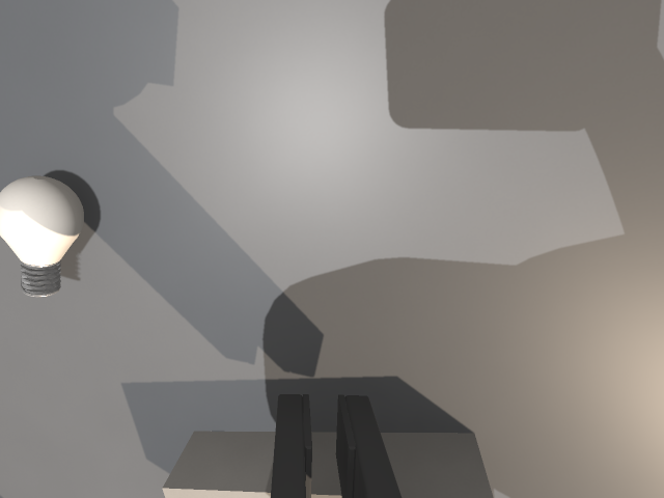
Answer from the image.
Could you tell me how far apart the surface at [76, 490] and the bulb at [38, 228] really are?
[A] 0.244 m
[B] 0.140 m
B

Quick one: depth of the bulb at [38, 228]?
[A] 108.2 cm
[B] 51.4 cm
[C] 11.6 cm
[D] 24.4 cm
C

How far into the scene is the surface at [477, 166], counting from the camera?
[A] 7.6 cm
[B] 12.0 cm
B

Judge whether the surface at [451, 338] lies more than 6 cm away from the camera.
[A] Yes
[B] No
A

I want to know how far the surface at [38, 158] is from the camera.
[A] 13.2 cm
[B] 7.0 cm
A

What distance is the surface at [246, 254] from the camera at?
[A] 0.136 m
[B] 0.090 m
A

